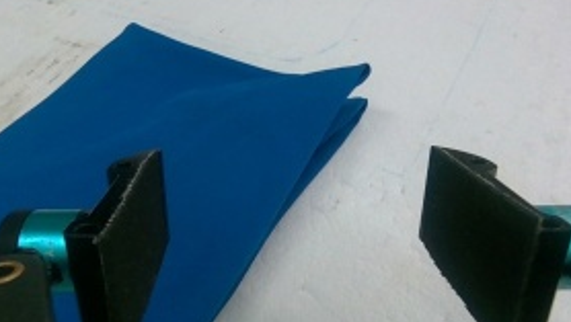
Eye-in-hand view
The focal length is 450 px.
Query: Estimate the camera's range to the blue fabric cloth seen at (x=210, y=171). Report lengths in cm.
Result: 20.8 centimetres.
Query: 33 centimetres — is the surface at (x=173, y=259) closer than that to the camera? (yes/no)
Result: Yes.
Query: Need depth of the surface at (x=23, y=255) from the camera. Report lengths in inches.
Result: 2.7 inches.
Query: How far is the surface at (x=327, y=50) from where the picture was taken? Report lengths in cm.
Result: 27.4 centimetres.
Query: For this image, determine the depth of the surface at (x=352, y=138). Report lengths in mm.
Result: 226 millimetres.
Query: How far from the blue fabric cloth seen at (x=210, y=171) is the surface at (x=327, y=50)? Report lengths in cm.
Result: 11.4 centimetres.
